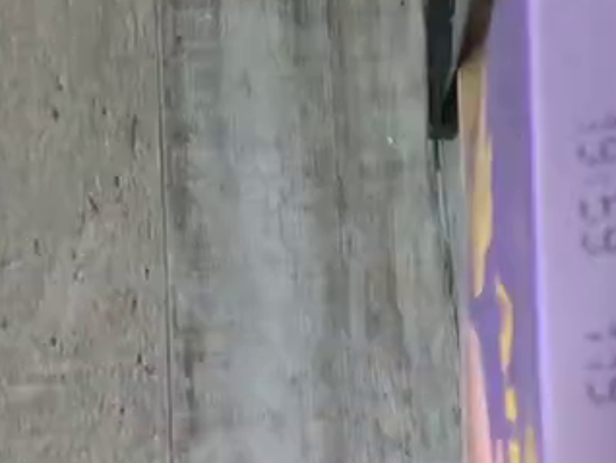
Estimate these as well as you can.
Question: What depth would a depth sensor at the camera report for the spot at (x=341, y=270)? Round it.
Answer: Looking through the camera, the spot at (x=341, y=270) is about 37 cm away.

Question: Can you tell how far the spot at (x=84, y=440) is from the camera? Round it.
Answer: The camera sees the spot at (x=84, y=440) at a depth of 37 cm.

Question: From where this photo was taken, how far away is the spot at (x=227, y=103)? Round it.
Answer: The spot at (x=227, y=103) lies at roughly 37 cm from the camera.

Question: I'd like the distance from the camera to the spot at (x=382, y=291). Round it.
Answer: The estimated depth of the spot at (x=382, y=291) from the camera is 37 cm.

